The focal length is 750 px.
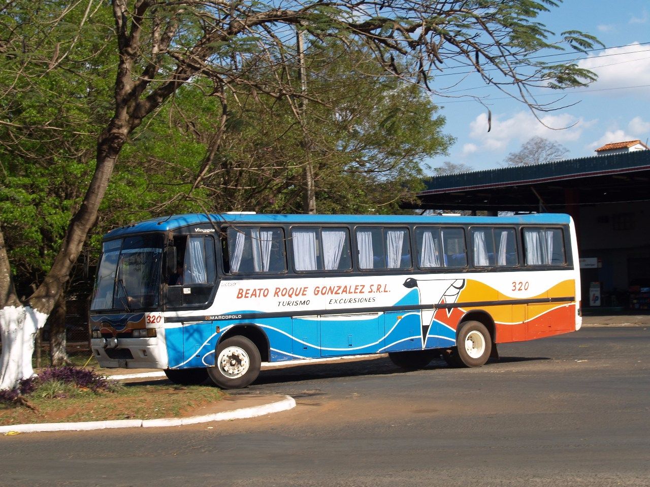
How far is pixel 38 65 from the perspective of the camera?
556 inches

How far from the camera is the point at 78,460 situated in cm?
761

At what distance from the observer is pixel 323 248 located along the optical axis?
14.6 meters

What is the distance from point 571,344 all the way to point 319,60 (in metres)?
12.4

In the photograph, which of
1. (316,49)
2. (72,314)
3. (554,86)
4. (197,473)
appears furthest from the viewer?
(72,314)

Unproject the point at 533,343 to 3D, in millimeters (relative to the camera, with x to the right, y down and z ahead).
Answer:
(5900, 2832, 21062)

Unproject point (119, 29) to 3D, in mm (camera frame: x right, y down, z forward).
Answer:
(-3061, -3197, 11117)

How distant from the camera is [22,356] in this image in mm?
10820

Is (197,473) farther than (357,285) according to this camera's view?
No

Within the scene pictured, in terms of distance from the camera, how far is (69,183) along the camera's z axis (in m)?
18.3

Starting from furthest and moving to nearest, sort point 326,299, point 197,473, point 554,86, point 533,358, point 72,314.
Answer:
point 72,314
point 533,358
point 326,299
point 554,86
point 197,473

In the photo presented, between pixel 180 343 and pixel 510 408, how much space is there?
5622mm

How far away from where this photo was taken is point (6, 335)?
35.2 ft

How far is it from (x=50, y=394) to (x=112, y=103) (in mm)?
7561

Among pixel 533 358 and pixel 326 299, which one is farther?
pixel 533 358

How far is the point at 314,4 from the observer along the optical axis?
10359 millimetres

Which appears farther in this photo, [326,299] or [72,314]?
[72,314]

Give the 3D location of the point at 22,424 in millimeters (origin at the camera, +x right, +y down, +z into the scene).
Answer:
(-3848, 2303, 9492)

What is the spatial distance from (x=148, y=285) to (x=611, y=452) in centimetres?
811

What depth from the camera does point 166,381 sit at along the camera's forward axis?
15.6 m

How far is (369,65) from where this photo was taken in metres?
14.2

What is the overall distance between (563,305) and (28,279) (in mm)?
16989

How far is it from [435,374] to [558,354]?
434cm
